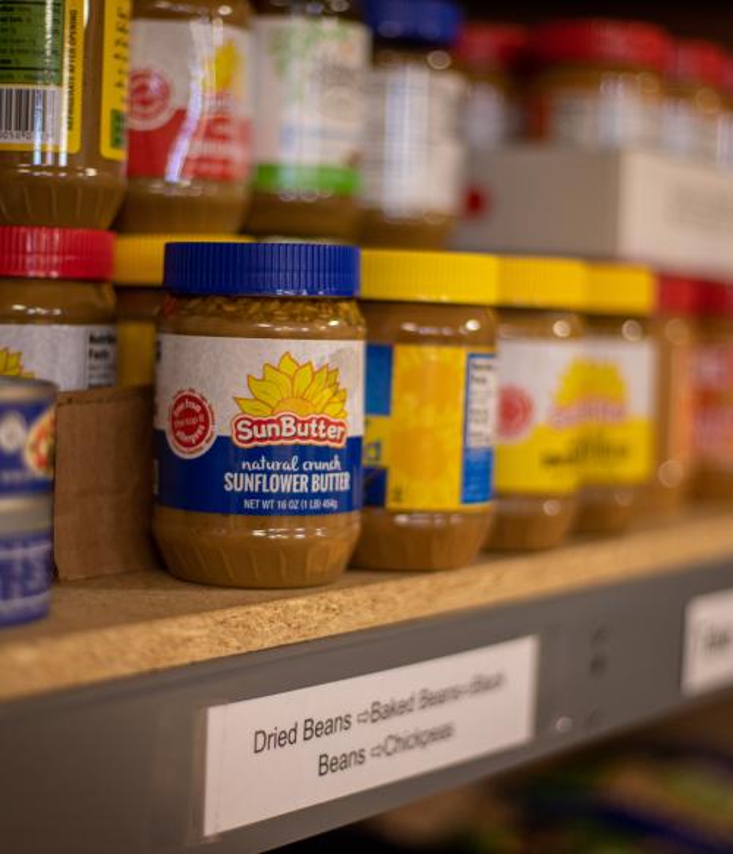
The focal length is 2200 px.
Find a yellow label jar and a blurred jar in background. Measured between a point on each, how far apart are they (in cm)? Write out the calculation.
Yellow label jar: at (427, 409), depth: about 90.1 cm
Blurred jar in background: at (673, 390), depth: about 114.9 cm
Gap in the image plane: about 13.6 cm
Depth gap = 114.9 - 90.1 = 24.8 cm
Distance = sqrt(gap in the image plane^2 + depth gap^2) = sqrt(13.6^2 + 24.8^2) = 28.3 cm
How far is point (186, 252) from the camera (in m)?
0.845
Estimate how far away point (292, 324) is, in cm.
83.6
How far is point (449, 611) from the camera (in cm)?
93.1
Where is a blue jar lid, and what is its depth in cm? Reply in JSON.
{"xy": [263, 270], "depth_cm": 83.2}
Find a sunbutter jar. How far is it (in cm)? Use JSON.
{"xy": [260, 413], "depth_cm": 83.2}
